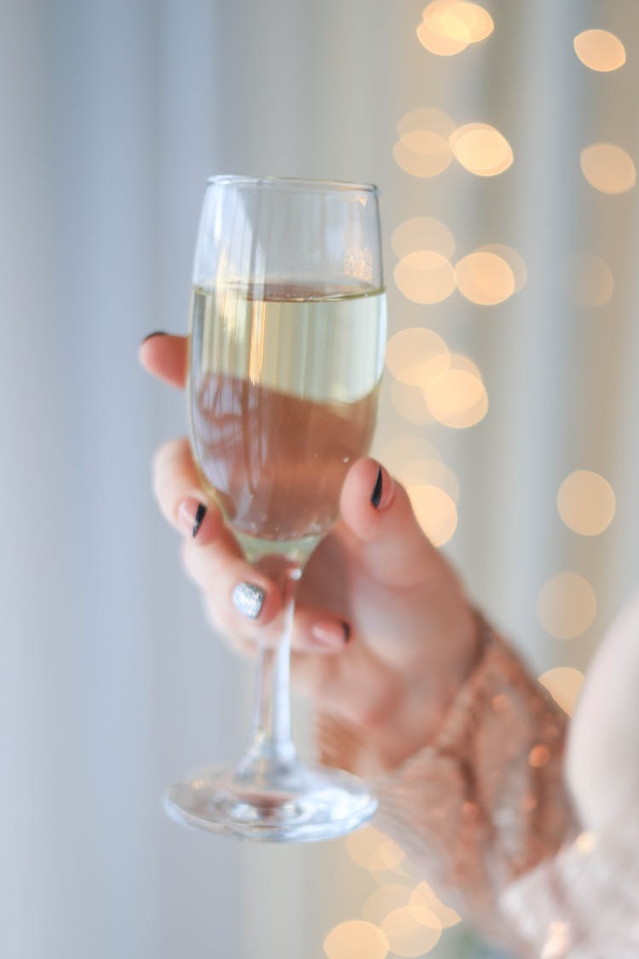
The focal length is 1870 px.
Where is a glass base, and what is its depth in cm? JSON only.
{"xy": [270, 806], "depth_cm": 54.1}
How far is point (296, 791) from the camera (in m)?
0.552
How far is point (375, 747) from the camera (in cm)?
65.1
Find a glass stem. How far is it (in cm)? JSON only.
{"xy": [272, 689], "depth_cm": 56.0}
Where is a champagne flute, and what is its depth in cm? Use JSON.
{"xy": [282, 450], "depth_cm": 52.1}
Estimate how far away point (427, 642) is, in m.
0.642
